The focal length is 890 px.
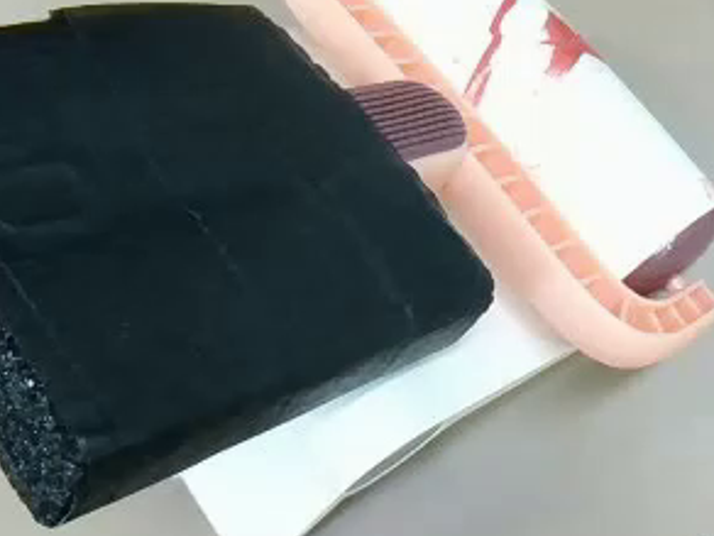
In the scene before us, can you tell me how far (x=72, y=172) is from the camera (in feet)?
0.402

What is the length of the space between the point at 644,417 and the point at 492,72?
0.337ft

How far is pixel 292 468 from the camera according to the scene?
198mm

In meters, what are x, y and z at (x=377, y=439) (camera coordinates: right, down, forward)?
(0.004, 0.032, 0.164)

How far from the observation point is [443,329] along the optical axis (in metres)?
0.145

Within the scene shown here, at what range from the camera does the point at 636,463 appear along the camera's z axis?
0.229 m

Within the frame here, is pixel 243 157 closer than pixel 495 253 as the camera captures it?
Yes

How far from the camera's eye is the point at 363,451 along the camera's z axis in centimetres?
16.4

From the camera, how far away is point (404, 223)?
5.90 inches

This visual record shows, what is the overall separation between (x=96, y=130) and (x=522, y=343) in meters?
0.095

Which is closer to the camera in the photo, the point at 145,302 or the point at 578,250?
the point at 145,302

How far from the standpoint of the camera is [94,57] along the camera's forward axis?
14.0cm

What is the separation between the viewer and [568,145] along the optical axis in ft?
0.630

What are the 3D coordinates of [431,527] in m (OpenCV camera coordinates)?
(0.021, 0.071, 0.235)

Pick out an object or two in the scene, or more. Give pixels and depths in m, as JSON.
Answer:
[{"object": "black foam handle", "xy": [174, 226], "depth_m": 0.125}, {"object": "lint roller", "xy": [541, 128], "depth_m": 0.194}]

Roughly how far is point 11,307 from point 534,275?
10.9 cm

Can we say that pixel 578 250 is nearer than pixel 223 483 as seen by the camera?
Yes
